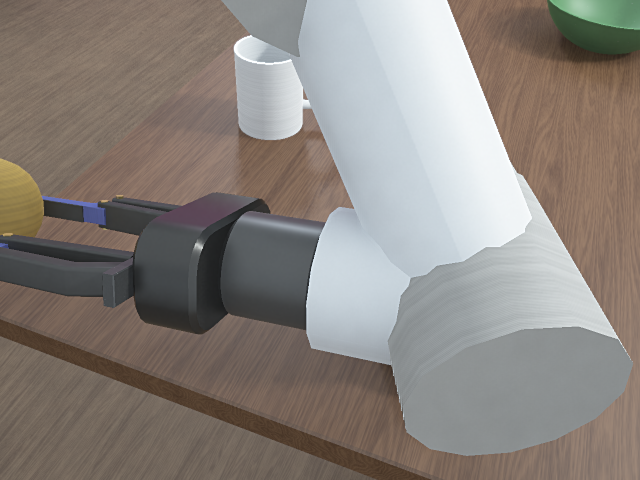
At what distance from the camera does point 107,465 appear in millimeters?
Answer:
1001
Which one is closer up, point 35,186 or the mug at 267,91?
Answer:
point 35,186
Which one is less deep in the scene, point 296,119 or point 62,434?
Answer:
point 296,119
Compute the depth of point 129,240 in camera coordinates. In millimeters, please.
Answer:
518
what depth is point 328,234 at
In millimeters, please.
Answer:
257
